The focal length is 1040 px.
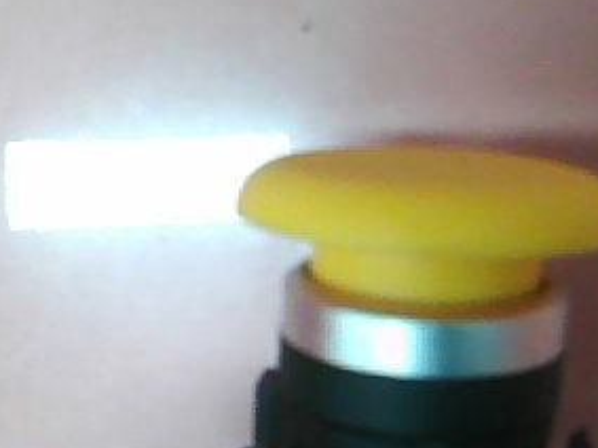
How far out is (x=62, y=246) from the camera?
0.146 m

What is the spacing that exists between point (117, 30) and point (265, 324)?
0.044 meters

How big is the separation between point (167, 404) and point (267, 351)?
0.053ft

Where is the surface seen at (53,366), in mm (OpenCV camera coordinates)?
(-34, 20, 148)

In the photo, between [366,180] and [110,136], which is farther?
[110,136]

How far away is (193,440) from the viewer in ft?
0.479

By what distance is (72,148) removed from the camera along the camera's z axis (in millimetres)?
144

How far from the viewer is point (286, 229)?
0.331 feet

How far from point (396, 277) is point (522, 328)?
0.013 metres

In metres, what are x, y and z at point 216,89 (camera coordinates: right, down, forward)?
(-0.011, -0.018, 0.141)

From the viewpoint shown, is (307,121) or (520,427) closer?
(520,427)

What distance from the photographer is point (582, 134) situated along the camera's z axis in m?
0.135

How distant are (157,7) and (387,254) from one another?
6.0 cm

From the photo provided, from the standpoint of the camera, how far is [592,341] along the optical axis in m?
0.137

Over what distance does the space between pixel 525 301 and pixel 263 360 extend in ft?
0.171

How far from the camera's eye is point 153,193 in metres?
0.143

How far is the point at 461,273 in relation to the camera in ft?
0.320

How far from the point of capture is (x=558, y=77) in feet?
0.441

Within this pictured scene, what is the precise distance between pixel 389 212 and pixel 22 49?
7.0 centimetres

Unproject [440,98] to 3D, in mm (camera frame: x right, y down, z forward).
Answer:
(19, -17, 137)
